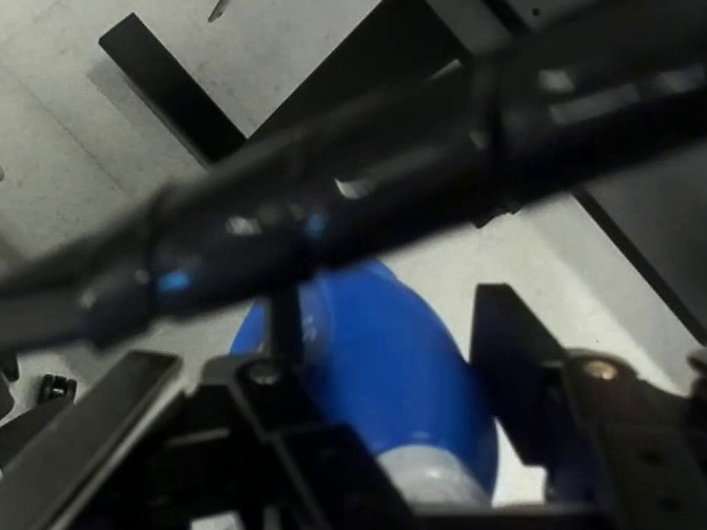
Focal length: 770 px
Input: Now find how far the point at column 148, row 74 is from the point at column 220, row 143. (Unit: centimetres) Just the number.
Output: 15.0
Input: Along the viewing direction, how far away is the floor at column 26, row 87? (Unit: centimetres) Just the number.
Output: 112.2
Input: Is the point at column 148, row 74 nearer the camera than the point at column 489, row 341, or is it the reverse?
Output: point at column 489, row 341
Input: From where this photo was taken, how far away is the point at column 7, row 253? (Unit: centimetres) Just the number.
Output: 109.0
